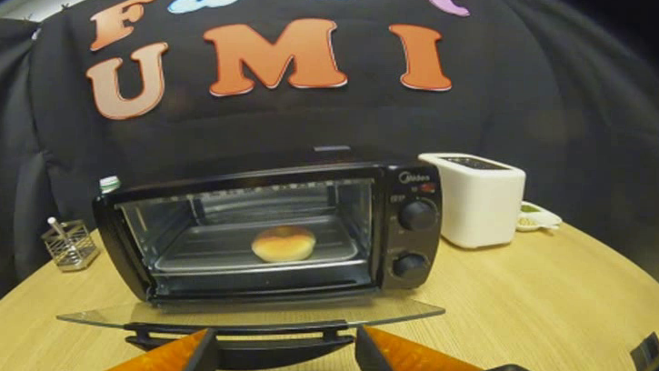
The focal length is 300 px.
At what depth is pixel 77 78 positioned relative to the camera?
0.632 metres

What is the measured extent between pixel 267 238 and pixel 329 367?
180mm

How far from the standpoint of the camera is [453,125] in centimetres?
79.4

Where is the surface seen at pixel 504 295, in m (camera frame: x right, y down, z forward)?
(0.234, 0.147, 0.310)

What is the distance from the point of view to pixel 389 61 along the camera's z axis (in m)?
0.725

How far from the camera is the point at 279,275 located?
313 mm

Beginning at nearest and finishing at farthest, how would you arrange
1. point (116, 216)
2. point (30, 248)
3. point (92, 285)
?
point (116, 216) → point (92, 285) → point (30, 248)

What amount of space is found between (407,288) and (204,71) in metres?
0.742

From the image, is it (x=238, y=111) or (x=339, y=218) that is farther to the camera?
(x=238, y=111)

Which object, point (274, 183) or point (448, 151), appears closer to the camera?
point (274, 183)

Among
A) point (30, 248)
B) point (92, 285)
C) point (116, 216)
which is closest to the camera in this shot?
point (116, 216)

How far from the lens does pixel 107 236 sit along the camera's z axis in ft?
0.866

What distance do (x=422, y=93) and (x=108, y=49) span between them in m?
0.919

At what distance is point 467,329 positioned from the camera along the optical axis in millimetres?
260

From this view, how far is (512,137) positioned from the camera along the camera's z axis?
0.817 metres

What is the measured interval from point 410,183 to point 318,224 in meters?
0.193

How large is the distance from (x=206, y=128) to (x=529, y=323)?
2.720ft

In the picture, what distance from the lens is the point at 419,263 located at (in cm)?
29.9

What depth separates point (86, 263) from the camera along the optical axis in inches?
18.35

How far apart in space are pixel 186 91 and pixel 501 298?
848mm

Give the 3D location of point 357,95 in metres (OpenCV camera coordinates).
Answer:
(0.079, -0.271, 0.751)

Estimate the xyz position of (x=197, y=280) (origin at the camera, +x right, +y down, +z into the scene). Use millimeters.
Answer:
(-155, 126, 309)

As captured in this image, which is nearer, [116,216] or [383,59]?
[116,216]
